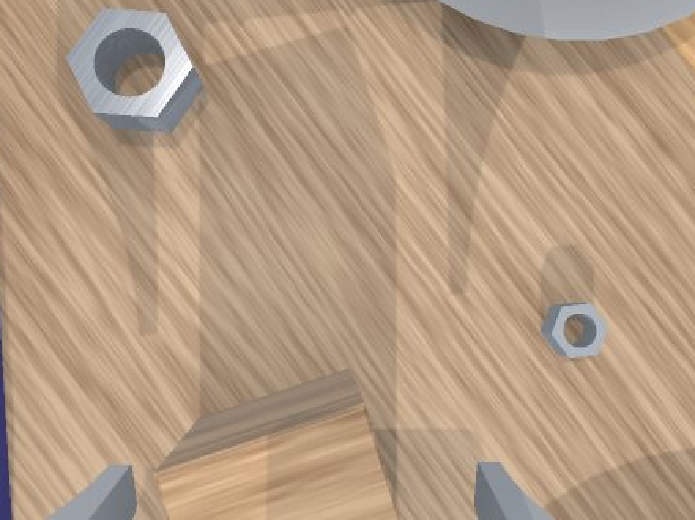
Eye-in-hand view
For alignment with the nut at <118, 46>, would you move the gripper left or right? Answer: Pretty sure it's left.
How much further along its pointing direction must the tool tip go to reach the level of the nut at <588, 333> (millimetres)? Answer: The nut at <588, 333>: 37 millimeters.
Checking: how far is the block from my camera right now (millimetres)? Answer: It's about 119 millimeters away.
